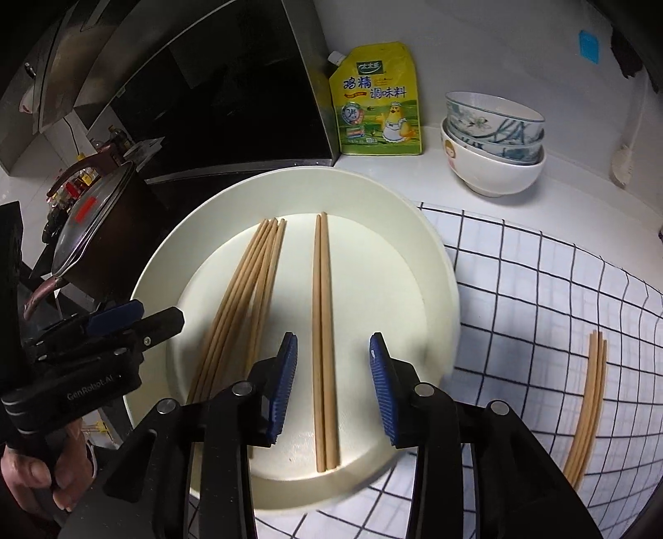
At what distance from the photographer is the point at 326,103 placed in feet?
0.968

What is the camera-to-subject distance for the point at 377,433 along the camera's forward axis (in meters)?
0.155

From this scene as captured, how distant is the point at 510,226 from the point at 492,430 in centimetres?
23.8

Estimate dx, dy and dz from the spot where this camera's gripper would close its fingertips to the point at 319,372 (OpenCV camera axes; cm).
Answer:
(-1.2, 3.1, 5.5)

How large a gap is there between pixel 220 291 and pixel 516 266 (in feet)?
1.011

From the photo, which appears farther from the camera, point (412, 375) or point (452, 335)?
point (452, 335)

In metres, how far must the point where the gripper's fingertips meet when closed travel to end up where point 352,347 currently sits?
0.066

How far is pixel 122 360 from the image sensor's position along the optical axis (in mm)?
82

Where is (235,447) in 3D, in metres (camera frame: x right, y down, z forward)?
(-0.025, 0.042, 0.052)

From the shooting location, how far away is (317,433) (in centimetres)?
16.0

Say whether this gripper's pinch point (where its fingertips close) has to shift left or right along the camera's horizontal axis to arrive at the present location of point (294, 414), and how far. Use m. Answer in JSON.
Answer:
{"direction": "left", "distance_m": 0.030}

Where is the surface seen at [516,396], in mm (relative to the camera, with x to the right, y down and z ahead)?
(154, 96, 157)

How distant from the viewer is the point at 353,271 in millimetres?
226

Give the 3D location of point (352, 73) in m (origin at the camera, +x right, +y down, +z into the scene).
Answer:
(0.028, -0.294, 0.267)

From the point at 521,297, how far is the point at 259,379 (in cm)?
23.7

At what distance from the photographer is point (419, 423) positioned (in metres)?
0.067

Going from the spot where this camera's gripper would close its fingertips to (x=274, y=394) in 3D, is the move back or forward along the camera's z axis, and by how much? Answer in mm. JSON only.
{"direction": "back", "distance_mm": 52}

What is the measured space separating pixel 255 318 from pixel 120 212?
20.5 centimetres

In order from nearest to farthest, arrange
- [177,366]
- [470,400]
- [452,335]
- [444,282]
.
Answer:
[452,335] → [444,282] → [470,400] → [177,366]

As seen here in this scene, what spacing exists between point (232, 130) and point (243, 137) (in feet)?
0.086

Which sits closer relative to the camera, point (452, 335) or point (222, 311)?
point (452, 335)

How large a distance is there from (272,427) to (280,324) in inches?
5.95

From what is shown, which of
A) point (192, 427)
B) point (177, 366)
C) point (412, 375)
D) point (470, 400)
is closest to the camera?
point (192, 427)

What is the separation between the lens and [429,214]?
0.835ft

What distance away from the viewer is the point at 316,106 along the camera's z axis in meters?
0.279

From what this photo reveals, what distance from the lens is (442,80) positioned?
24.0cm

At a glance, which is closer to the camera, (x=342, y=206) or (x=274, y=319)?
(x=274, y=319)
